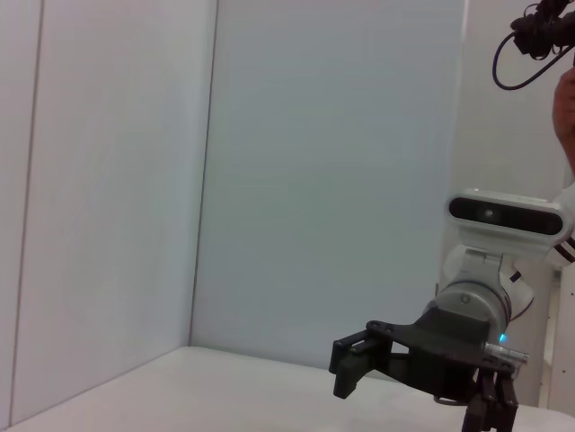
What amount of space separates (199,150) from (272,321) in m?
0.287

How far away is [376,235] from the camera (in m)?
0.794

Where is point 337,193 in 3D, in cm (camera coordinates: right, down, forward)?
(8.2, -3.7, 80.6)

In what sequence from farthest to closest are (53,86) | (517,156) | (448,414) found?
(517,156), (448,414), (53,86)

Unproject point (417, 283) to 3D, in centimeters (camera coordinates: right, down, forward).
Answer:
(19.4, 9.2, 78.3)

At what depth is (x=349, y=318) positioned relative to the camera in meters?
0.810

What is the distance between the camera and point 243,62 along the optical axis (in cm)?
84.0

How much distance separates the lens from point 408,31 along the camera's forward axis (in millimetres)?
773

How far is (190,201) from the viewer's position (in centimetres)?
83.4

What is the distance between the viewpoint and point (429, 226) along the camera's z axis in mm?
777

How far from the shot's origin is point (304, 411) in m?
0.665

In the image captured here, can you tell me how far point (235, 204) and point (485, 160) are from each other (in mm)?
744

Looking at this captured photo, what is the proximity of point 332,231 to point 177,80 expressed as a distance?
31.0 cm

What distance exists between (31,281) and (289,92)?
453 millimetres

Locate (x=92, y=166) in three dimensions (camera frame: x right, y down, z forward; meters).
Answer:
(-0.211, -0.057, 0.614)

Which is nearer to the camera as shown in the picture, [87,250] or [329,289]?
[87,250]

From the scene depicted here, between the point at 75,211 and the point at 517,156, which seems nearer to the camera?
the point at 75,211

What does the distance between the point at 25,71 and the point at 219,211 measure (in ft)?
1.292

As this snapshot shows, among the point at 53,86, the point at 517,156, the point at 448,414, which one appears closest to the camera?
the point at 53,86

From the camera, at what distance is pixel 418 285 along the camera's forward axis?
0.782m

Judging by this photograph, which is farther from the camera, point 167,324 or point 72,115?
point 167,324

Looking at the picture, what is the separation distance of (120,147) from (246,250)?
27.0cm

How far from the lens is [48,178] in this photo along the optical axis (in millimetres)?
553
